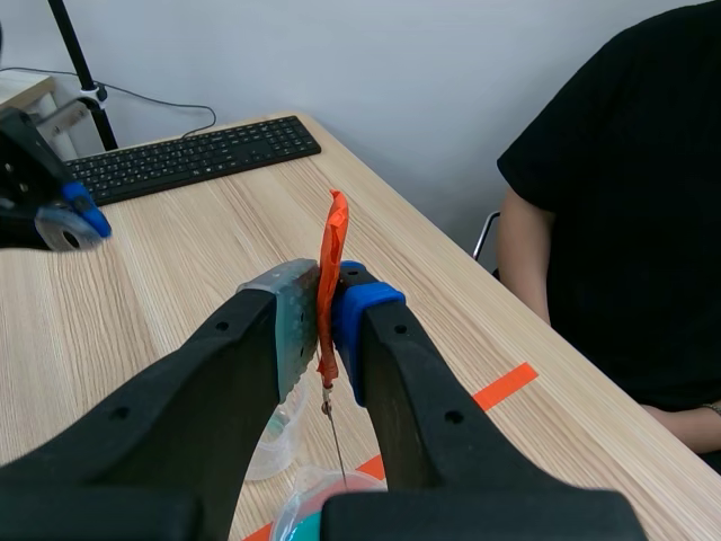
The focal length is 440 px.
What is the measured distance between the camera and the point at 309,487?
380 mm

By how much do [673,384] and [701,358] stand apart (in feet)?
0.161

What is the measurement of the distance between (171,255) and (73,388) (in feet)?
0.646

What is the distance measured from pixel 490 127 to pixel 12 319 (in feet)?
2.626

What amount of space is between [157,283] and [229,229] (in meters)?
0.124

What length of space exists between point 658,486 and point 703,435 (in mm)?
235

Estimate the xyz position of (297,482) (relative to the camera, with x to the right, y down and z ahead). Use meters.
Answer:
(-0.061, 0.188, 0.383)

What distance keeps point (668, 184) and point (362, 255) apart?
0.381m

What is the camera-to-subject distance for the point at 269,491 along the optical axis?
14.80 inches

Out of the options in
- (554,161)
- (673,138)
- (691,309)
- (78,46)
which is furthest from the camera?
(78,46)

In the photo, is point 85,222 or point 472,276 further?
point 472,276

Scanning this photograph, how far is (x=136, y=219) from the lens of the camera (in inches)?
24.12

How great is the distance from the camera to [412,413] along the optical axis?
0.220 ft

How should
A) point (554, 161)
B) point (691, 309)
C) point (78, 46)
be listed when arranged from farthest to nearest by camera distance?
point (78, 46) → point (554, 161) → point (691, 309)

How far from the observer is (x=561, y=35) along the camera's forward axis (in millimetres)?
723

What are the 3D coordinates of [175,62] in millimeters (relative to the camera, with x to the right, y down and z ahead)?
(-365, -390, 828)

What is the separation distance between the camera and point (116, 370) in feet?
1.470

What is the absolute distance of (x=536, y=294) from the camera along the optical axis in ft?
2.153

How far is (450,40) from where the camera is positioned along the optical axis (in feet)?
2.446

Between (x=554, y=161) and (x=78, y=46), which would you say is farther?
(x=78, y=46)

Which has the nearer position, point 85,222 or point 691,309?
point 85,222

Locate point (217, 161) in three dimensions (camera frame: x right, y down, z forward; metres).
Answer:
(-0.239, -0.170, 0.704)

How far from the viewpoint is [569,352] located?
1.641 feet
